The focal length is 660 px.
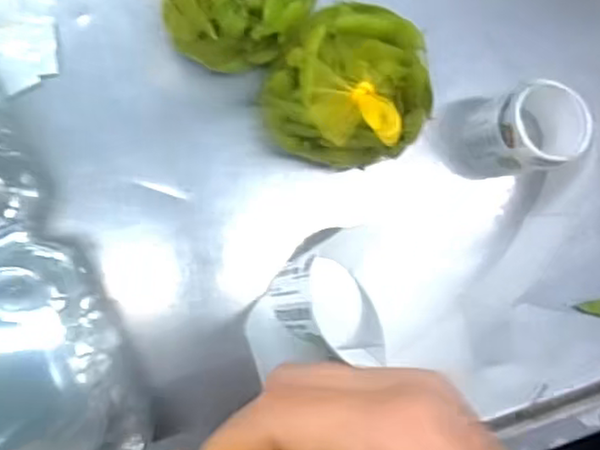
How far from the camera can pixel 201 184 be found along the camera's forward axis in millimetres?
464

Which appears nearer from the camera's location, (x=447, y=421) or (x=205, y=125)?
(x=447, y=421)

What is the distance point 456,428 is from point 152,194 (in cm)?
31.5

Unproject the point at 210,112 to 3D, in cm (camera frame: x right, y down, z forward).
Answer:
(-6.3, -8.0, 46.3)

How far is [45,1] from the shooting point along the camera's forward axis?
1.457ft

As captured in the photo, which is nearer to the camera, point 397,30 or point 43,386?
point 43,386

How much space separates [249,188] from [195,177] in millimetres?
39

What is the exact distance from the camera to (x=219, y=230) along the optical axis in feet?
1.528

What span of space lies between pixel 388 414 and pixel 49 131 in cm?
34.4

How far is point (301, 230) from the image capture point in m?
0.480

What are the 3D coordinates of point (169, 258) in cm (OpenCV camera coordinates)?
(-9.0, 2.2, 45.9)

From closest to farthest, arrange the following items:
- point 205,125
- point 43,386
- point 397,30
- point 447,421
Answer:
point 447,421
point 43,386
point 397,30
point 205,125

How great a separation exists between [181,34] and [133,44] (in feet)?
0.160

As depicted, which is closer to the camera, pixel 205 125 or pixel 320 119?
pixel 320 119

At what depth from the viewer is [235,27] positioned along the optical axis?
0.400m

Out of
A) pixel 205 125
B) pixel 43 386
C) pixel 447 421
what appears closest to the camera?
pixel 447 421

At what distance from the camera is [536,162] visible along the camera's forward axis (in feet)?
1.461

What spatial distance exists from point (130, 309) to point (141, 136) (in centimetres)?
11.9

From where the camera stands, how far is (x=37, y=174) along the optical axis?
17.31 inches

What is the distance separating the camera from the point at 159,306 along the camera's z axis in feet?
1.496

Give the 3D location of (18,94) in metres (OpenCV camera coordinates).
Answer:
(-0.189, -0.088, 0.437)

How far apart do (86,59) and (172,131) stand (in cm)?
7.7

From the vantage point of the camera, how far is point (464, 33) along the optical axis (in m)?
0.502
